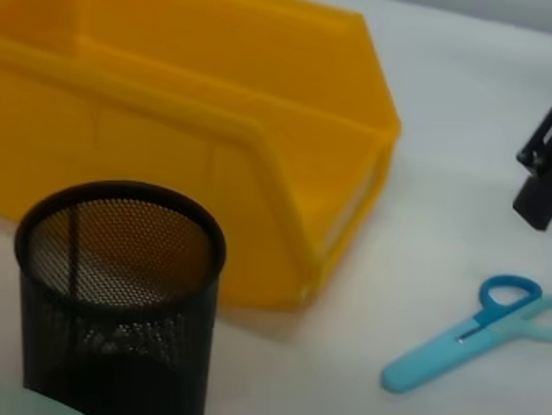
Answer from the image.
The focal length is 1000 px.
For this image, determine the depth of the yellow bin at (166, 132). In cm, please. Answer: 46.7 cm
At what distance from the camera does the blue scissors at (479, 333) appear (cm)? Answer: 51.8 cm
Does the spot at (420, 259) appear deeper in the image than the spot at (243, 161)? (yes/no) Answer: yes
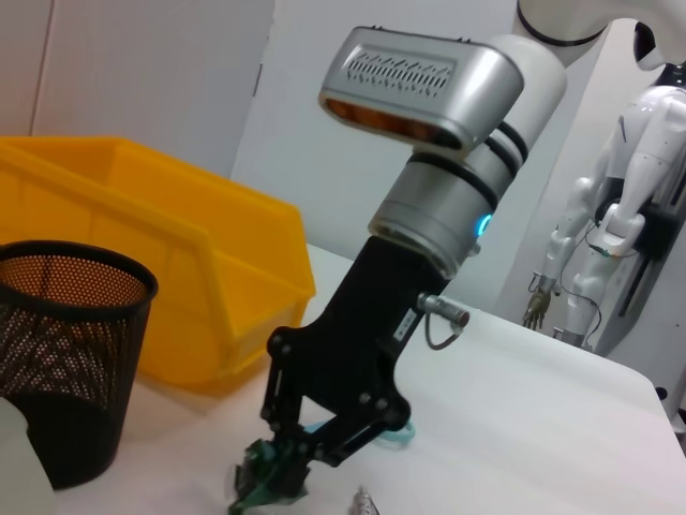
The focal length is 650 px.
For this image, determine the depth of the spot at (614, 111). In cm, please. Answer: 223.5 cm
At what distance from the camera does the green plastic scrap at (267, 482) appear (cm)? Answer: 34.0 cm
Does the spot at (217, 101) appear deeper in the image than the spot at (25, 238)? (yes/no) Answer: yes
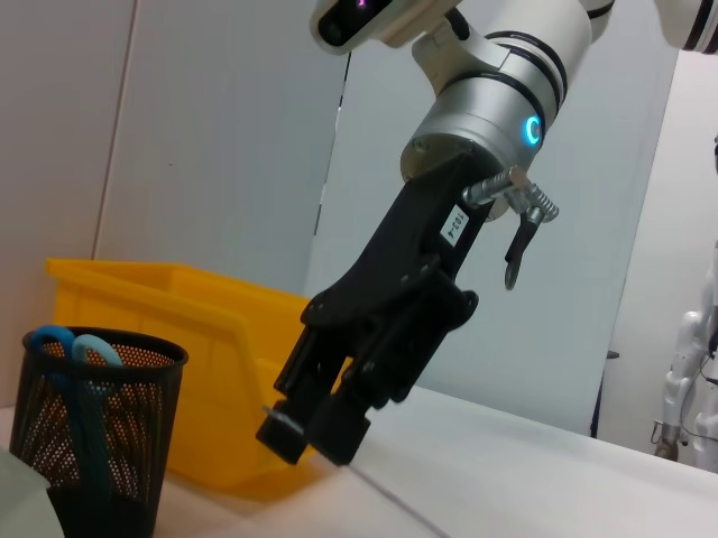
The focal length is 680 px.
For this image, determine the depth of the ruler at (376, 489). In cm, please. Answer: 51.5 cm
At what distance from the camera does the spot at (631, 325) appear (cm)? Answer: 229.1 cm
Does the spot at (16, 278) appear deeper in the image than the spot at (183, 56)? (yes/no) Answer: no
